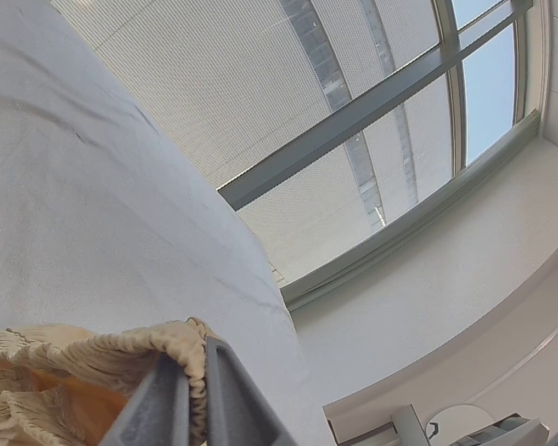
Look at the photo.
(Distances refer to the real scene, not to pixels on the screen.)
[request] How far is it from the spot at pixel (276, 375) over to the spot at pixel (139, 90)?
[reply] 1.193 meters.
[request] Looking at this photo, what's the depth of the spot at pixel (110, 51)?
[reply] 0.867 meters.
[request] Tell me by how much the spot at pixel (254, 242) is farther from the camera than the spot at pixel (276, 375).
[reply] 0.799 meters.
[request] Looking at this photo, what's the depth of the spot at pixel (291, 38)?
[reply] 1.168 meters.
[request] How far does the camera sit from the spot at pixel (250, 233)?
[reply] 1.596 meters.
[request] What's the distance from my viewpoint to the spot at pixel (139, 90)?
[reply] 1.031 meters.
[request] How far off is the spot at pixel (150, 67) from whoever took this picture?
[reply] 0.988 meters.
